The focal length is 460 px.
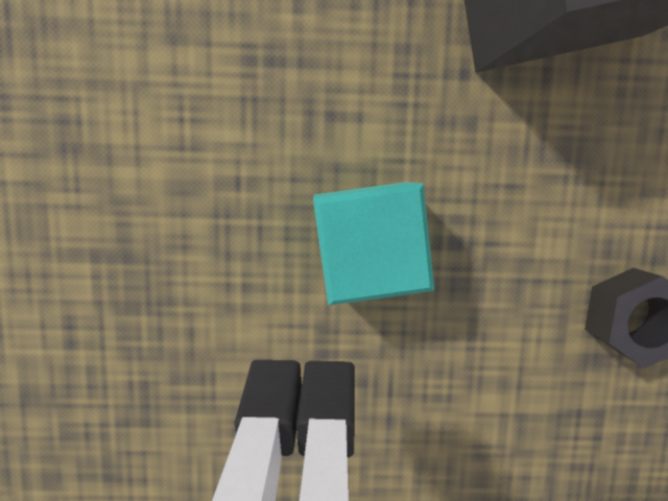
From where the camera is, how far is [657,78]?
14.2 centimetres

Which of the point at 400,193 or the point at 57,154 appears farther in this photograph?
the point at 57,154

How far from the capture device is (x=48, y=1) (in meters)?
0.13

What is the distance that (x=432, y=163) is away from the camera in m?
0.14

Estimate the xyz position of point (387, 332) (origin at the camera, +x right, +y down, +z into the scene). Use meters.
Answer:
(0.018, 0.027, 0.153)

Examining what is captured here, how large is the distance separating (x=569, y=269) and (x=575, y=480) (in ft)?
0.26

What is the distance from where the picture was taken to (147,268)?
147mm

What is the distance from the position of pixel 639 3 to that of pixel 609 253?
0.267 ft

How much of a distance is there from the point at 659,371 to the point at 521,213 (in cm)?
7.5

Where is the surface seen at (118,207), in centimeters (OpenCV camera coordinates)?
(-6.8, -1.4, 14.3)

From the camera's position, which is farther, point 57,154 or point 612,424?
point 612,424

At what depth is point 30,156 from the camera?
0.459ft

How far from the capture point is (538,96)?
0.14 meters

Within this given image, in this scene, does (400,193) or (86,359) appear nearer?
(400,193)

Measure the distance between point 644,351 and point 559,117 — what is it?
0.08 m

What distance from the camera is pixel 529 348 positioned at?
0.509 ft

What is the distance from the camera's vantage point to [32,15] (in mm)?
134
